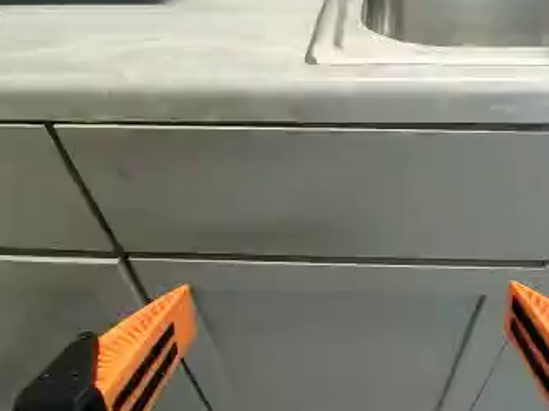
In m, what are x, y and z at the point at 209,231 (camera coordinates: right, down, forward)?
(-0.062, 0.026, 0.419)

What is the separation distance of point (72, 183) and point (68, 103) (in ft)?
0.29

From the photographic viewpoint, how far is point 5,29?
1.470 ft

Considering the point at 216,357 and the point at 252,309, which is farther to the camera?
the point at 216,357

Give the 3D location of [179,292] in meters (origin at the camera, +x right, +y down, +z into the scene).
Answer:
(-0.039, 0.038, 0.181)

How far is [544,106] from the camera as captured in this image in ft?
0.86

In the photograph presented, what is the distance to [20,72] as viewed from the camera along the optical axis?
13.98 inches

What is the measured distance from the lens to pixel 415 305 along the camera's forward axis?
0.48 meters

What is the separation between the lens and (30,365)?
0.72 m

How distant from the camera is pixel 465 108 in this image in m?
0.28

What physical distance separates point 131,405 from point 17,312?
54.1 cm

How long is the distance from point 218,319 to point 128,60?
347 millimetres

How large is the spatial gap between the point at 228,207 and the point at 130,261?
0.16m

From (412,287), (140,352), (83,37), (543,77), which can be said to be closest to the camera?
(140,352)

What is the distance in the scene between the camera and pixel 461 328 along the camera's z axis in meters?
0.51

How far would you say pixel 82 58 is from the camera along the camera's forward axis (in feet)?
1.20

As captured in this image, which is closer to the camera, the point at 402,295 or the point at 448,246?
the point at 448,246

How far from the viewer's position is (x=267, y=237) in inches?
16.29

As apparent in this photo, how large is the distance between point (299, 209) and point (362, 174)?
0.07 metres

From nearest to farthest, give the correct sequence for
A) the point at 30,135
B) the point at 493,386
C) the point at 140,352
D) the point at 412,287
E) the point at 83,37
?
the point at 140,352
the point at 30,135
the point at 83,37
the point at 412,287
the point at 493,386

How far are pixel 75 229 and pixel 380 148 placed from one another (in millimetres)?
326

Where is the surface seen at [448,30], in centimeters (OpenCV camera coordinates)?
(30.4, -30.7, 65.2)

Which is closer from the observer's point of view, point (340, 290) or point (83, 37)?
point (83, 37)
